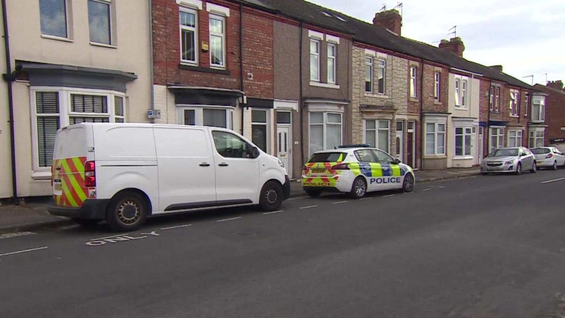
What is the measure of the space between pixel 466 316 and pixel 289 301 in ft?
5.57

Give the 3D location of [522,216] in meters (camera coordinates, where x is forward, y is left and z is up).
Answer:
(9.50, -5.18, -1.24)

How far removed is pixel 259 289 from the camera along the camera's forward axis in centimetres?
483

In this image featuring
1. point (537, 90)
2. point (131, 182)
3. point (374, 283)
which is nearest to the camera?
point (374, 283)

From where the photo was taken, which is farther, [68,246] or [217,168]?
[217,168]

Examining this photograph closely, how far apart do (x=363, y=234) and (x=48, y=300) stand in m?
4.94

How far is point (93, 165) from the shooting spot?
778 cm

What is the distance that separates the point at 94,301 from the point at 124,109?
29.7 ft

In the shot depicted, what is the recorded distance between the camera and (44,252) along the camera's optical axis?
657 centimetres

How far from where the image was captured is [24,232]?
27.2 feet

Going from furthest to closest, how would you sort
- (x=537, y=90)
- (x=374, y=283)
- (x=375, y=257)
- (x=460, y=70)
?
(x=537, y=90) > (x=460, y=70) > (x=375, y=257) > (x=374, y=283)

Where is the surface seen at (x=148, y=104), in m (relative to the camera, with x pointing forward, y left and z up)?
(13.17, 4.00, 1.64)

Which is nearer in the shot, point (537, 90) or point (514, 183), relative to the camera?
point (514, 183)

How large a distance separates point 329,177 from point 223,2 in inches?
274

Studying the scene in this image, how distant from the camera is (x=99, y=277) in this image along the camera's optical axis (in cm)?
527

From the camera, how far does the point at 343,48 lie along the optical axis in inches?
771

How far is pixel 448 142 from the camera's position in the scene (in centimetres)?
2708

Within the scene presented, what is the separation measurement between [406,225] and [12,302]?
21.6 ft

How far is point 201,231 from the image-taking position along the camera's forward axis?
797 centimetres

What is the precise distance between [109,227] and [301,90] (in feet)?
35.4

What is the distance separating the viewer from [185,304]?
4.42 metres

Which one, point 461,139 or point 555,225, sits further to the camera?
point 461,139

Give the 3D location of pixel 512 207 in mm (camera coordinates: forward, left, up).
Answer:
(10773, -5643, -1181)
